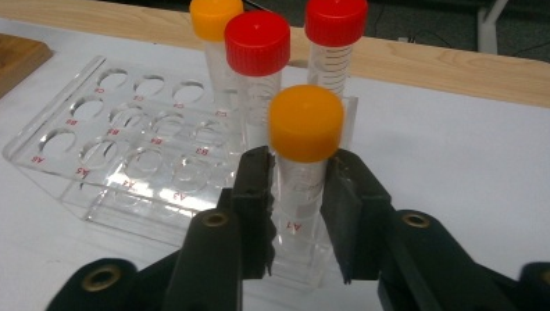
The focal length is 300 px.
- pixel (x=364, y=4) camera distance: 10.2 cm
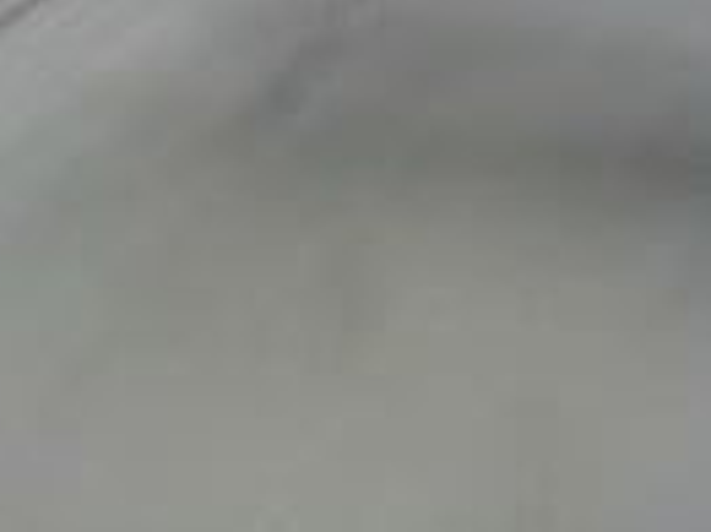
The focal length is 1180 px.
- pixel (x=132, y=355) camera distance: 27.3 cm
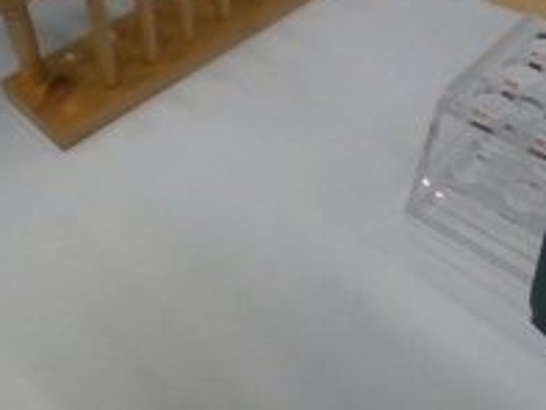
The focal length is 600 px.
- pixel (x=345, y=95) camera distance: 36.0 cm
